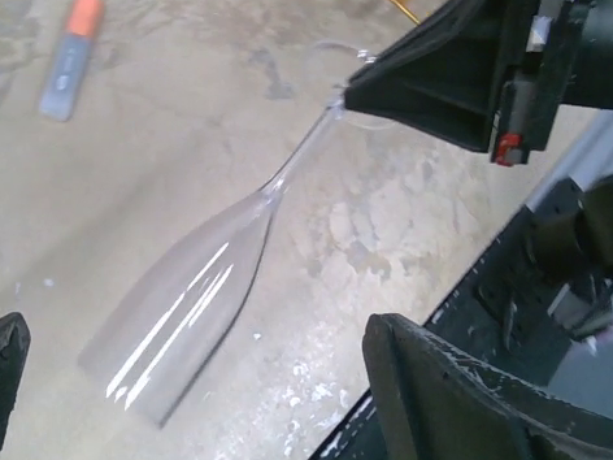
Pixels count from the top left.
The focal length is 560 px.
what's the forward distance to the orange marker at (73, 48) from the fingertips along the gripper's axis Answer: 329mm
left or right to line up w/ the orange cap at (85, 16)? Answer: Left
If the end effector travels 900mm straight along where it's pointed, does it stop short of the orange cap at (85, 16)? Yes or no? Answer: No
